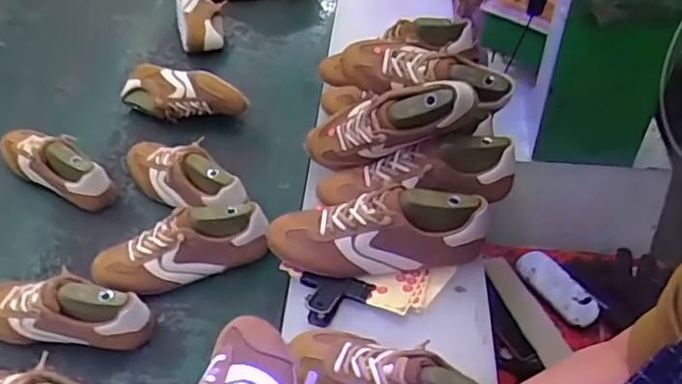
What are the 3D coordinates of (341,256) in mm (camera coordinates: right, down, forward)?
(1, 80, 736)

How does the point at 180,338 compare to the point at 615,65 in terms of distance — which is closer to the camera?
the point at 180,338

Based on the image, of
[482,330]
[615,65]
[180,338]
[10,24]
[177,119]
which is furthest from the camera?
[10,24]

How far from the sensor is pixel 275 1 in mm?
1410

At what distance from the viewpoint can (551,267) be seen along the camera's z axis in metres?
1.057

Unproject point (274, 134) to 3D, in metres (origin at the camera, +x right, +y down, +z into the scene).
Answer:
(-0.122, -0.106, 1.096)

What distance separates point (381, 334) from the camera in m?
0.701

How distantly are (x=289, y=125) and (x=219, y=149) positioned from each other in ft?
0.439

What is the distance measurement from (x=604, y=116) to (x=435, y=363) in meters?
0.601

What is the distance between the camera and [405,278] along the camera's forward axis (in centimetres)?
74.5

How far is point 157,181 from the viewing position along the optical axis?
0.935 meters

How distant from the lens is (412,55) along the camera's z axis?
0.835m

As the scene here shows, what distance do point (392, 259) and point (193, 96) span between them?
51.0 cm

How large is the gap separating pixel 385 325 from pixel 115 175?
0.571 metres

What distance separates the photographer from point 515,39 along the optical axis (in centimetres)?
110.0

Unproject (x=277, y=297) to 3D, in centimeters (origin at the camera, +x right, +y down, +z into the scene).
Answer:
(-8.1, 13.6, 76.4)

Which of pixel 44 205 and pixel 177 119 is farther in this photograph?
pixel 177 119

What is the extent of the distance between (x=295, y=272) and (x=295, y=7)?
0.826 meters

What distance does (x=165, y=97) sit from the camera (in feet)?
3.475

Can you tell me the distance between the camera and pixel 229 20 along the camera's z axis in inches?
52.14

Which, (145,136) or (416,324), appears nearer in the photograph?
(416,324)

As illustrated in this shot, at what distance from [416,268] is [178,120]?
1.851 feet

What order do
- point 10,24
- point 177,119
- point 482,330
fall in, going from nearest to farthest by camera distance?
1. point 482,330
2. point 177,119
3. point 10,24
